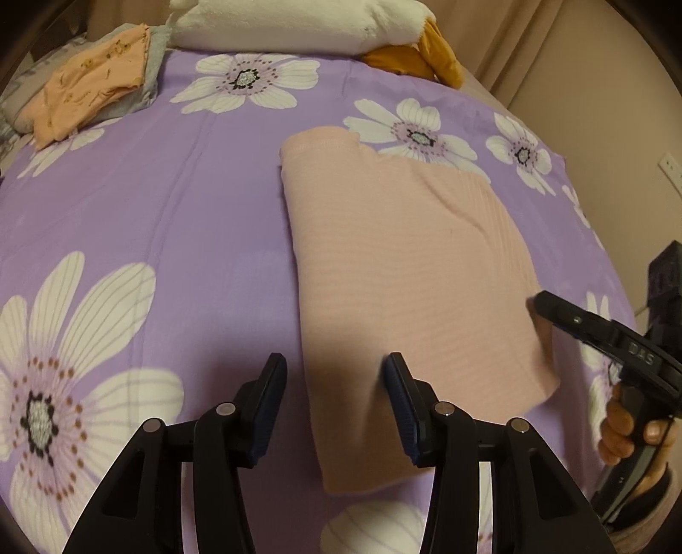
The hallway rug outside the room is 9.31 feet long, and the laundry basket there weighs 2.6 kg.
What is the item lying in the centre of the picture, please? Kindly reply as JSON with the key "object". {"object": "folded pink cloth"}
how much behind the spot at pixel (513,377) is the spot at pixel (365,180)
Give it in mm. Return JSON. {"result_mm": 36}
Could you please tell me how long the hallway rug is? 9.31 feet
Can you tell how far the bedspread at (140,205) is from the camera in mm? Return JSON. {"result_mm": 159}
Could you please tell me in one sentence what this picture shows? A pink piece of fabric lies on a purple bedspread with white flowers, with black gripper jaws in the foreground and a hand holding another black device at the right.
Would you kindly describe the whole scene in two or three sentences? The photo looks down on a bed covered with a purple, white-flowered spread, where a folded pink cloth is laid out. Black gripper jaws reach in from the bottom edge, and a hand at the right holds another black gripper-like device. More fabric and a white, pillow-like item rest at the far end of the bed, near a beige wall and curtain.
